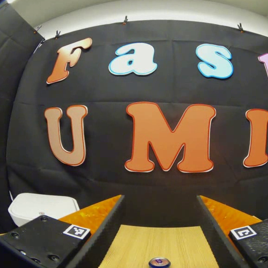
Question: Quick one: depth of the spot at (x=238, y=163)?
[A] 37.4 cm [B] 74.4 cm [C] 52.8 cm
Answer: C

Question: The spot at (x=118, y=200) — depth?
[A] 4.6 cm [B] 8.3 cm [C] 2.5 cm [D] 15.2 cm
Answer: D

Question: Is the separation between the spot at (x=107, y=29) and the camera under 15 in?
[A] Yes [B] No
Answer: B

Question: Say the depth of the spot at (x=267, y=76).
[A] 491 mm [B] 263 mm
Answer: A

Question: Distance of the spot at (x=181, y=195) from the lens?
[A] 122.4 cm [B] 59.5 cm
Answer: B

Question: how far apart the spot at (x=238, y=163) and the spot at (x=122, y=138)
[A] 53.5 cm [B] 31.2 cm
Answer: A

